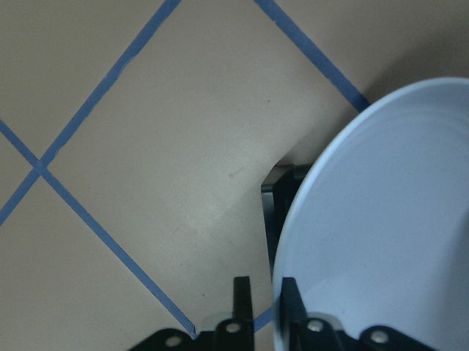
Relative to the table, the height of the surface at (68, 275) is 0 cm.
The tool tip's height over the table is 11 cm.
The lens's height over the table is 26 cm.
